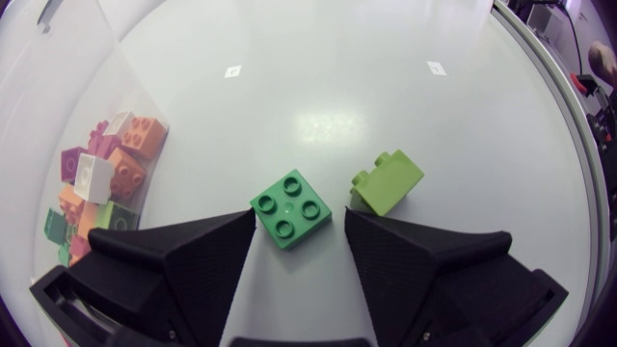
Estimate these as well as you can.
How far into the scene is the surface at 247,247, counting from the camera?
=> 93 mm
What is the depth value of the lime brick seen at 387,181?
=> 93 mm
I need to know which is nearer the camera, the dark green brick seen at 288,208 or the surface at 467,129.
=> the dark green brick seen at 288,208
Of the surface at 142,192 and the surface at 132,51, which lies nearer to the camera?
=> the surface at 142,192
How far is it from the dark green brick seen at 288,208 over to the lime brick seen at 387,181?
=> 49 mm
